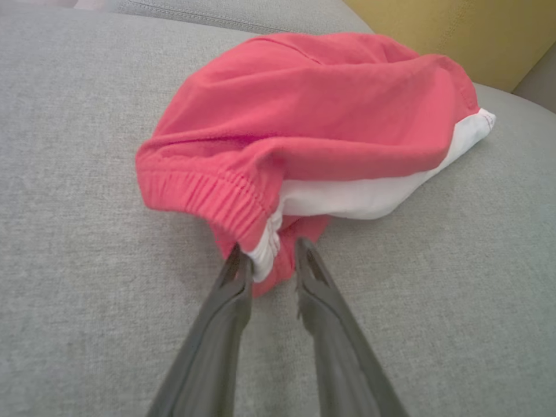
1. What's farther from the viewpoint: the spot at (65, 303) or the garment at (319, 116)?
The garment at (319, 116).
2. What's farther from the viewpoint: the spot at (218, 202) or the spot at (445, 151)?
The spot at (445, 151).
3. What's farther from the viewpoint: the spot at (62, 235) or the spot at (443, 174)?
The spot at (443, 174).
